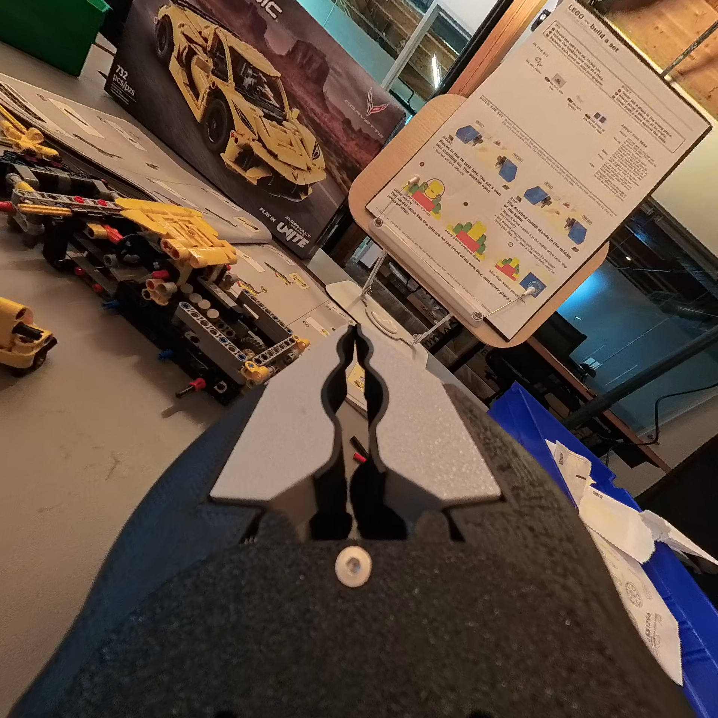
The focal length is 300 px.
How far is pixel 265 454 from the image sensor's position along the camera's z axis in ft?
0.240

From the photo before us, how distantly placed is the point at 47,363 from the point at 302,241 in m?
0.410

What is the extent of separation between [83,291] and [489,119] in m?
0.533

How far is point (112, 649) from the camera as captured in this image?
0.041 metres

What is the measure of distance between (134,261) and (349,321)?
11.48 inches

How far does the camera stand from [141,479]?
0.486ft

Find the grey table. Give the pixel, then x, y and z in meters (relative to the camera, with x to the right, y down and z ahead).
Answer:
(77, 447), at (-0.131, 0.041, 0.141)

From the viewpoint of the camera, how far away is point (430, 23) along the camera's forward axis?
3.089 m

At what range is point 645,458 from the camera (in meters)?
1.605

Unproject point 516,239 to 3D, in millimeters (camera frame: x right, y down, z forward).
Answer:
(226, -172, 432)

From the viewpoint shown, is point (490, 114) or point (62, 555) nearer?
point (62, 555)

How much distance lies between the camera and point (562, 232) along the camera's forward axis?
0.430 m

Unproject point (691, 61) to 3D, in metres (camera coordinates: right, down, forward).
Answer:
(2.783, -2.492, 2.523)

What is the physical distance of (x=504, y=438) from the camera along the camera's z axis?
0.077 meters

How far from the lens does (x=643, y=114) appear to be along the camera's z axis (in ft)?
1.443

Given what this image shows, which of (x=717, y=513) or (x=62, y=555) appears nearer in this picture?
(x=62, y=555)

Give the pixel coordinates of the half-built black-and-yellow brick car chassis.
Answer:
(155, 268)

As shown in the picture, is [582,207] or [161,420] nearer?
[161,420]
